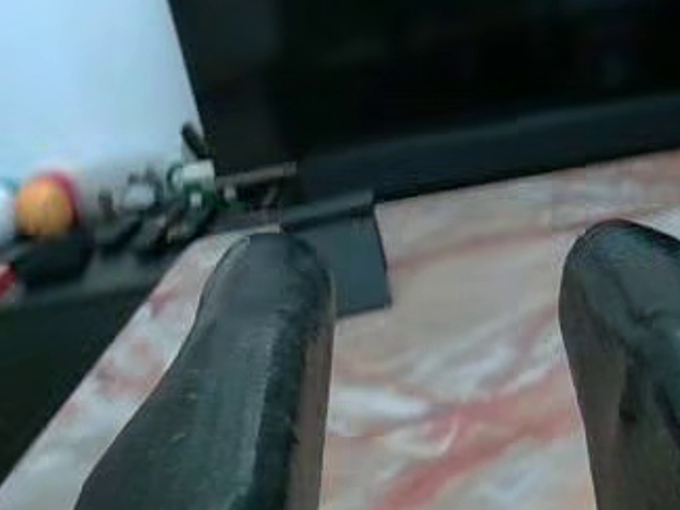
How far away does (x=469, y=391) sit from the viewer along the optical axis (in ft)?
1.594

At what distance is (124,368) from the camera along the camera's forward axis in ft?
2.051

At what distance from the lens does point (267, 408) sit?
0.221ft

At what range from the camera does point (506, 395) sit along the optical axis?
1.547ft

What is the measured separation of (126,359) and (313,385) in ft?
1.913

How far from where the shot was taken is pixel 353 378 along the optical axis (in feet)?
1.748

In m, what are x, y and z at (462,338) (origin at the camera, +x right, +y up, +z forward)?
(0.079, -0.054, 0.545)

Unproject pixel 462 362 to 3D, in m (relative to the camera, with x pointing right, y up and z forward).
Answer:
(0.076, -0.066, 0.519)

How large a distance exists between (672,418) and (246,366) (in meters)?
0.034

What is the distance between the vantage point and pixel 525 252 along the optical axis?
65.5 cm

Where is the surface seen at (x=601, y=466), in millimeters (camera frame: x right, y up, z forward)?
(28, -23, 90)

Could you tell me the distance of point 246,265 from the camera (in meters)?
0.092

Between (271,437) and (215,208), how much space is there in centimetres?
146.9

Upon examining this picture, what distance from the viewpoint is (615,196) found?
726 millimetres

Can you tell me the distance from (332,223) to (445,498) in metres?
0.265

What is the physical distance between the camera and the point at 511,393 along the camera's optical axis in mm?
472
